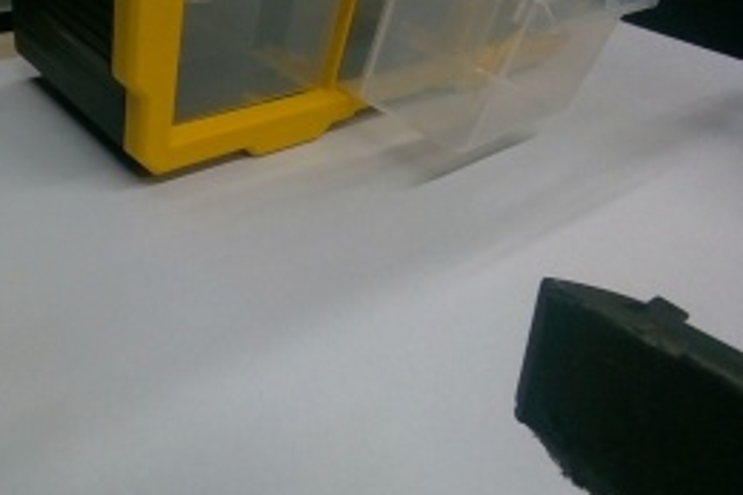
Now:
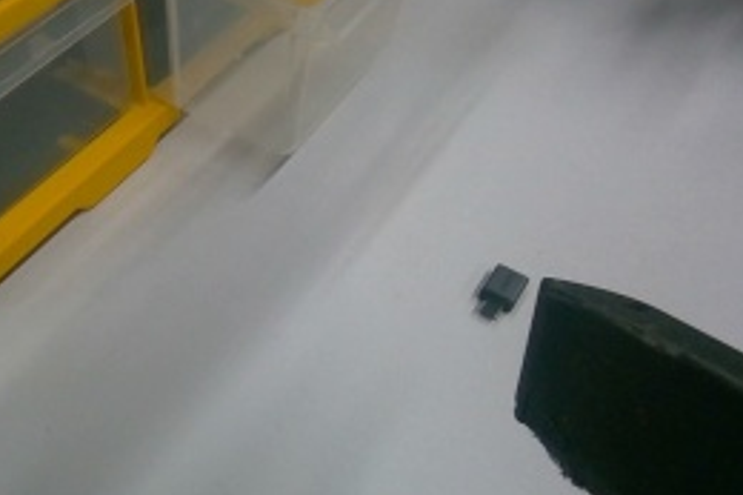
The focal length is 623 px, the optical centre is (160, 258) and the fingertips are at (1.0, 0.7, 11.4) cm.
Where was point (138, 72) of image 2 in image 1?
[332, 68]
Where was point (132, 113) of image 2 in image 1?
[316, 92]
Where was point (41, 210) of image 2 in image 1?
[222, 130]
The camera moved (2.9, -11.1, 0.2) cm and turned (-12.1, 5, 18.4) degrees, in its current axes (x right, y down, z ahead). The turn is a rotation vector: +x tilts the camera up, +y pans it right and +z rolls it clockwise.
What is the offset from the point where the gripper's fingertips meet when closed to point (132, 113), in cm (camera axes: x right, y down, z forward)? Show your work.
In image 1: (316, 92)
Lens distortion: small
Corrected for the turn = (316, 92) rotated by (12.1, -5, -18.4) degrees = (185, -91)
Parallax in y = -91 - 113 = -204 px
Pixels from centre = -91 - 258 = -349 px
Depth = (focal length · move down - pixels from centre · move ahead) / parallax = (623 · (-11.1) - (-349) · 0.2) / (-204) = (-6915.3 - (-69.8)) / (-204) = -6845.5 / (-204) = 33.6 cm
Right of the camera = (x - centre x) · depth / focal length = (132 - 160) · 33.6 / 623 = -1.5 cm
Down from the camera = (y - centre y) · depth / focal length = (113 - 258) · 33.6 / 623 = -7.8 cm
Offset = (right, down, depth) - fingertips = (-1.5, -7.8, 33.6) - (1.0, 0.7, 11.4) = (-2.5, -8.5, 22.2) cm
Between the fingers? no
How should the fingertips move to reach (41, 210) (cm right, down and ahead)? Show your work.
In image 1: (222, 130)
Lens distortion: small
Corrected for the turn = (222, 130) rotated by (12.1, -5, -18.4) degrees = (102, -18)
Parallax in y = -18 - 210 = -228 px
Pixels from centre = -18 - 258 = -276 px
Depth = (focal length · move down - pixels from centre · move ahead) / parallax = (623 · (-11.1) - (-276) · 0.2) / (-228) = (-6915.3 - (-55.2)) / (-228) = -6860.1 / (-228) = 30.1 cm
Right of the camera = (x - centre x) · depth / focal length = (41 - 160) · 30.1 / 623 = -5.7 cm
Down from the camera = (y - centre y) · depth / focal length = (210 - 258) · 30.1 / 623 = -2.3 cm
Offset = (right, down, depth) - fingertips = (-5.7, -2.3, 30.1) - (1.0, 0.7, 11.4) = (-6.7, -3.0, 18.7) cm
Between the fingers? no
